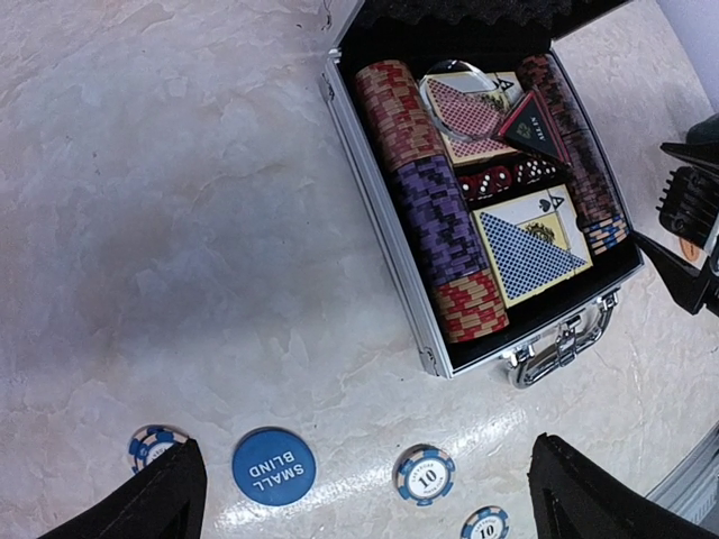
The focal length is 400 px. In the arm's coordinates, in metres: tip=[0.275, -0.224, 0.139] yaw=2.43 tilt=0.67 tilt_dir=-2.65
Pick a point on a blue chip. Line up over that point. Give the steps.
Blue chip: pixel (488, 522)
Where the gripper would land: (302, 396)
Error right in the picture ≈ 0.127 m
Error up in the picture ≈ -0.106 m
Picture right, in the arm's axes = (cos(yaw), sin(yaw)) = (cos(2.43), sin(2.43)) = (-0.757, 0.653)
Picture up, in the arm's axes = (-sin(yaw), cos(yaw)) = (-0.653, -0.757)
Move = error right × picture right + error up × picture up = 0.127 × (-0.757, 0.653) + (-0.106) × (-0.653, -0.757) = (-0.027, 0.163) m
New position = tip + move = (0.275, -0.224) + (-0.027, 0.163) = (0.248, -0.061) m
Distance to move = √((-0.027)² + 0.163²) = 0.165 m
Lined up to begin with (within 0.02 m)? 0.165 ≥ 0.02, so no
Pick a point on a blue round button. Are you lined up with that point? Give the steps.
Blue round button: pixel (273, 463)
Where the gripper would land: (302, 396)
Error right in the picture ≈ -0.018 m
Error up in the picture ≈ -0.039 m
Picture right, in the arm's axes = (cos(yaw), sin(yaw)) = (cos(2.43), sin(2.43)) = (-0.757, 0.653)
Picture up, in the arm's axes = (-sin(yaw), cos(yaw)) = (-0.653, -0.757)
Move = error right × picture right + error up × picture up = -0.018 × (-0.757, 0.653) + (-0.039) × (-0.653, -0.757) = (0.039, 0.018) m
New position = tip + move = (0.275, -0.224) + (0.039, 0.018) = (0.314, -0.206) m
Distance to move = √(0.039² + 0.018²) = 0.043 m
Lined up (within 0.02 m)? 0.043 ≥ 0.02, so no
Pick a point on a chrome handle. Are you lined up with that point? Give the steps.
Chrome handle: pixel (547, 359)
Where the gripper would land: (302, 396)
Error right in the picture ≈ 0.172 m
Error up in the picture ≈ 0.012 m
Picture right, in the arm's axes = (cos(yaw), sin(yaw)) = (cos(2.43), sin(2.43)) = (-0.757, 0.653)
Picture up, in the arm's axes = (-sin(yaw), cos(yaw)) = (-0.653, -0.757)
Move = error right × picture right + error up × picture up = 0.172 × (-0.757, 0.653) + 0.012 × (-0.653, -0.757) = (-0.138, 0.103) m
New position = tip + move = (0.275, -0.224) + (-0.138, 0.103) = (0.137, -0.121) m
Distance to move = √((-0.138)² + 0.103²) = 0.172 m
Lined up (within 0.02 m)? 0.172 ≥ 0.02, so no
